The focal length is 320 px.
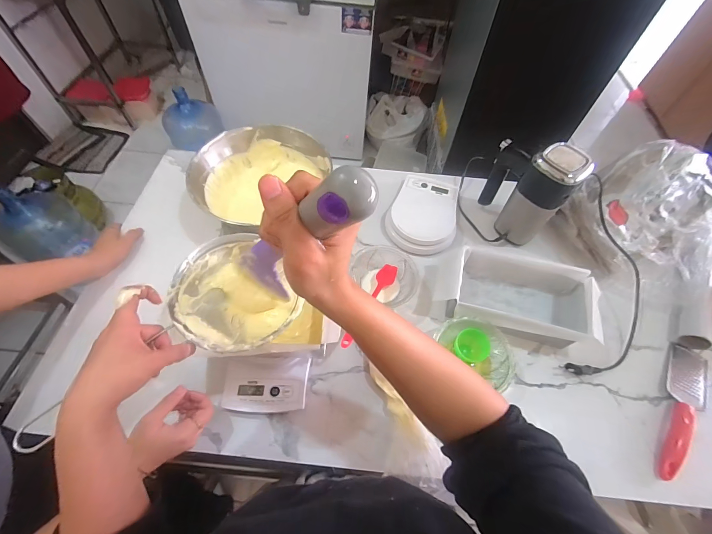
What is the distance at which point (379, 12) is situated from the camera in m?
1.964

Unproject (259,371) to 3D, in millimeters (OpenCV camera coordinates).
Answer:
(-147, 160, 491)

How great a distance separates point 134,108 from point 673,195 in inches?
95.65

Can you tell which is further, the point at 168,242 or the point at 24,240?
the point at 24,240

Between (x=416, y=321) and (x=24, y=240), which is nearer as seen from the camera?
(x=416, y=321)

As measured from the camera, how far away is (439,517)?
223 millimetres

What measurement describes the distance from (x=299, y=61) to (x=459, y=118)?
0.779 meters

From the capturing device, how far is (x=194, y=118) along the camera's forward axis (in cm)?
148.2

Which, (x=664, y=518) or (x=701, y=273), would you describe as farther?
(x=664, y=518)

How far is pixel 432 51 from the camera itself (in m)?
1.748

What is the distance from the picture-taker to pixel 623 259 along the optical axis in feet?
1.897

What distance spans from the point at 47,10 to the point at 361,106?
167.6 cm

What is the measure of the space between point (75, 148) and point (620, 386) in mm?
2533

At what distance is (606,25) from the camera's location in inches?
44.94

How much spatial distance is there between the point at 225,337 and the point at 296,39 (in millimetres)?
1503

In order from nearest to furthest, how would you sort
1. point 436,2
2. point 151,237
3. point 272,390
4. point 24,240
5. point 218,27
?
point 272,390 → point 151,237 → point 24,240 → point 218,27 → point 436,2

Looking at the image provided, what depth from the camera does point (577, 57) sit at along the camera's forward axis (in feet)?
4.111

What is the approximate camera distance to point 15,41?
1539 millimetres

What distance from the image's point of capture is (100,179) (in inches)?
70.73

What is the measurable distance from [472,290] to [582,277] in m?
0.174

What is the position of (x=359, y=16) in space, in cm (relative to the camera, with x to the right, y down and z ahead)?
(1.4, -101.9, 131.7)

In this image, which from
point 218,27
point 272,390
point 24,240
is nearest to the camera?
point 272,390

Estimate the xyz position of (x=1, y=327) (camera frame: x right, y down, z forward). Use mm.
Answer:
(-1420, 245, 1294)
